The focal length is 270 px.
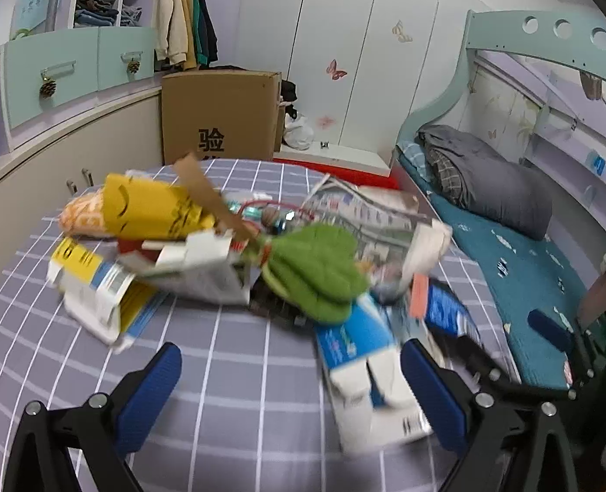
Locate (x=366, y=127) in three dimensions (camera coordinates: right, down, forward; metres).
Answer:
(0.420, -0.780, 1.590)

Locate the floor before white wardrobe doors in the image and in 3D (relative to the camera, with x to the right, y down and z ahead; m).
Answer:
[331, 43], at (0.185, -1.213, 1.246)

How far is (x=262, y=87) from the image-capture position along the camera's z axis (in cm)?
82.7

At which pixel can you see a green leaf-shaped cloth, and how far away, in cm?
[314, 273], 16.6 cm

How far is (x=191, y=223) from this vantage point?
0.496 feet

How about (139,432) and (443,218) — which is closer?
(139,432)

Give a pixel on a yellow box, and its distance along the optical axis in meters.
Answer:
(149, 208), 0.151 meters

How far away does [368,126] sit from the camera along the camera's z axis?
158.7cm

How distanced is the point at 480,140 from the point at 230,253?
1976mm

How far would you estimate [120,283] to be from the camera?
14.1cm

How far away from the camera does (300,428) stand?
0.443 ft

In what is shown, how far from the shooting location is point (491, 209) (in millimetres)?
1127

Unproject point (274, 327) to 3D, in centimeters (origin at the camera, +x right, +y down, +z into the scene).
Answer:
(-2.1, 6.0, 19.0)

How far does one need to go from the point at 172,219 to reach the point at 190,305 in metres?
0.076

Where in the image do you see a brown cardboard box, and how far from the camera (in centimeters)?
(220,117), 89.1 centimeters

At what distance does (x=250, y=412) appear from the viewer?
0.452 feet

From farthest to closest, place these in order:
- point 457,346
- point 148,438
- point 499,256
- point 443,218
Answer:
point 443,218
point 499,256
point 457,346
point 148,438

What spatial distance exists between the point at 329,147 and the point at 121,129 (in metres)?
1.221

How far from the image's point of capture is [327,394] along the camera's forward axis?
15.5 cm

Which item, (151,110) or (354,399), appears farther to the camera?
(151,110)

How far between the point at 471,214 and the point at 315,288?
1310 mm
